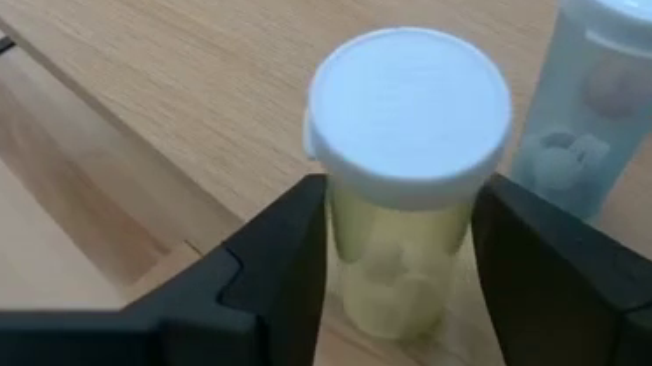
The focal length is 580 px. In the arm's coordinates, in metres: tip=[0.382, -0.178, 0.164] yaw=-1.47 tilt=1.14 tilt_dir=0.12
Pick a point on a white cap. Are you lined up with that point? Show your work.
White cap: pixel (411, 112)
Where the gripper would land if lowered straight down: (403, 199)
Gap right in the image ≈ 0.001 m
Gap up in the image ≈ -0.004 m
Image right, in the arm's axes = (cos(yaw), sin(yaw)) = (cos(-1.47), sin(-1.47)) = (0.101, -0.995)
Image up, in the arm's axes = (-sin(yaw), cos(yaw)) = (0.995, 0.101)
Move = gap right × image right + gap up × image up = 0.001 × (0.101, -0.995) + (-0.004) × (0.995, 0.101) = (-0.004, -0.001) m
Target = tip + move = (0.382, -0.178) + (-0.004, -0.001) = (0.378, -0.179) m
Length of the move = √((-0.004)² + (-0.001)²) = 0.004 m
Lined up (within 0.02 m)? 0.004 < 0.02, so yes
